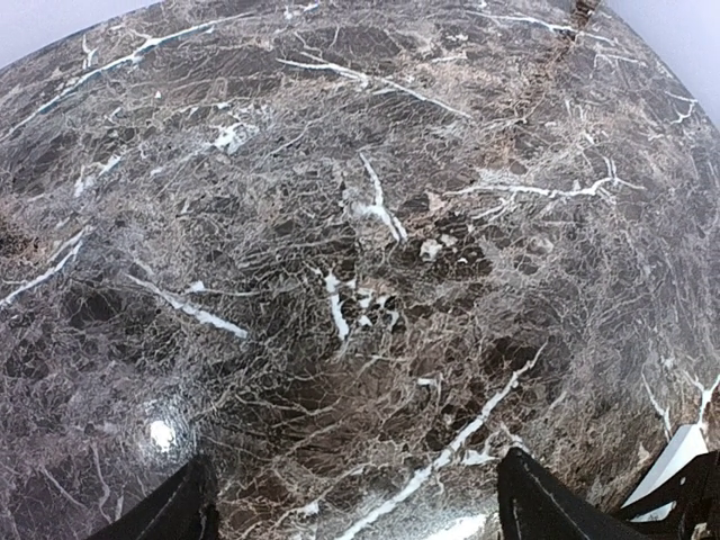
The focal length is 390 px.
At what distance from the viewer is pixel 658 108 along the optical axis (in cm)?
36.5

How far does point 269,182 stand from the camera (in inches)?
9.61

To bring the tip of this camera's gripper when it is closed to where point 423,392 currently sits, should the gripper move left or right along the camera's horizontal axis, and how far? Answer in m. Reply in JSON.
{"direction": "right", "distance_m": 0.039}

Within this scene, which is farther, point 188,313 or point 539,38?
point 539,38

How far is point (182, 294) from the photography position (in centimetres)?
21.1

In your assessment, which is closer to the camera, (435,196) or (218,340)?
(218,340)

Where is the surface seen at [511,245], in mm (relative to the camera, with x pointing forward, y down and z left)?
(249, -18, -110)

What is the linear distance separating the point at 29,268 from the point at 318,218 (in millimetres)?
206

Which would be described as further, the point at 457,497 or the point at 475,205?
the point at 475,205

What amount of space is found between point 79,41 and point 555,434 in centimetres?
54.8

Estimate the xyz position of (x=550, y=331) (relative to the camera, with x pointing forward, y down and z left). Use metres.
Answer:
(0.230, 0.039, -0.132)

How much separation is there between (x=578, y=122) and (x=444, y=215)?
8.08 inches

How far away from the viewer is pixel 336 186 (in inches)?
9.80

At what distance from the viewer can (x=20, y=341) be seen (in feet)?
0.602

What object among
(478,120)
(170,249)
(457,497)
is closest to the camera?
(457,497)

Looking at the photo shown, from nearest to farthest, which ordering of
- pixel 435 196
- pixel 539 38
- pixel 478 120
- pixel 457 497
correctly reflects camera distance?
pixel 457 497
pixel 435 196
pixel 478 120
pixel 539 38

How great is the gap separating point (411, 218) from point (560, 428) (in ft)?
0.552

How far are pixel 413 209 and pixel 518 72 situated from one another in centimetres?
21.9

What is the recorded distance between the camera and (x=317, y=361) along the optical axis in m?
0.207

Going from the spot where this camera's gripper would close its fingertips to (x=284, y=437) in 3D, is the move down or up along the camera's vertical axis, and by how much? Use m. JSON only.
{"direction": "down", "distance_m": 0.033}

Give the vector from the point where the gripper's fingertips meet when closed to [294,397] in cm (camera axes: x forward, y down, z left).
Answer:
(10.6, 1.3, 3.3)

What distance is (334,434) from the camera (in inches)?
7.61

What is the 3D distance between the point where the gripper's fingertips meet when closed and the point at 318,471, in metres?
0.107

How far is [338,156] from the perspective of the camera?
25.8 centimetres

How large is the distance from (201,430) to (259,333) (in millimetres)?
63

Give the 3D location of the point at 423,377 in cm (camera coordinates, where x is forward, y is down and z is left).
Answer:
(21.0, 6.0, -4.1)

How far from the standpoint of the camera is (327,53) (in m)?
0.300
